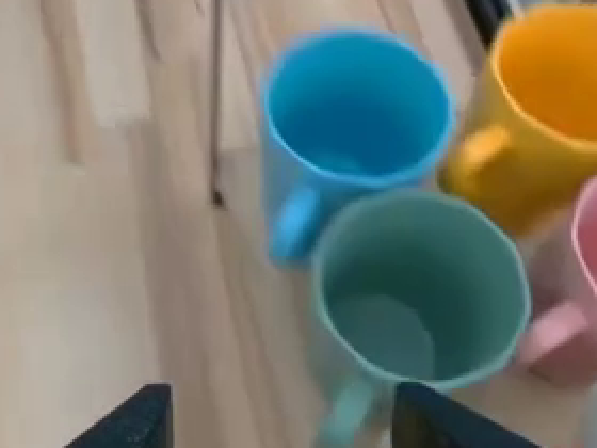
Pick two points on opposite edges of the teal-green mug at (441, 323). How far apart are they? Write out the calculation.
Actual size ≈ 8.6 cm
Endpoints: (314, 323), (525, 323)
Apparent size = 525 - 314 = 211 px
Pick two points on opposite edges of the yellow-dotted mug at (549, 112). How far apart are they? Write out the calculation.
Actual size ≈ 8.0 cm
Endpoints: (495, 39), (594, 173)
Apparent size = √((594 - 495)² + (173 - 39)²) = 167 px
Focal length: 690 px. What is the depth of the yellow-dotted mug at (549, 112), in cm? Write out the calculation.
Distance from the camera = focal length · actual size / apparent size = 690 · 8.0 / 167 = 33.1 cm
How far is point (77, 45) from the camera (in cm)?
50.2
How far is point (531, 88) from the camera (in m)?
0.36
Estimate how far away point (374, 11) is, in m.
0.52
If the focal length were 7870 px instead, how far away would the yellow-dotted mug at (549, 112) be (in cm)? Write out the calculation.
Distance from the camera = focal length · actual size / apparent size = 7870 · 8.0 / 167 = 377.0 cm
